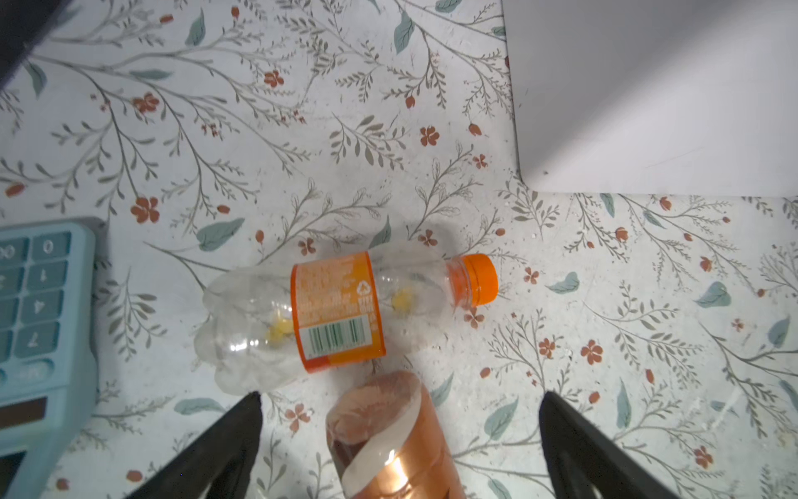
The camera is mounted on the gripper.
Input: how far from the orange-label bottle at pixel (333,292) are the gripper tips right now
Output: around 6.3cm
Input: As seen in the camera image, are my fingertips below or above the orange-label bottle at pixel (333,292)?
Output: below
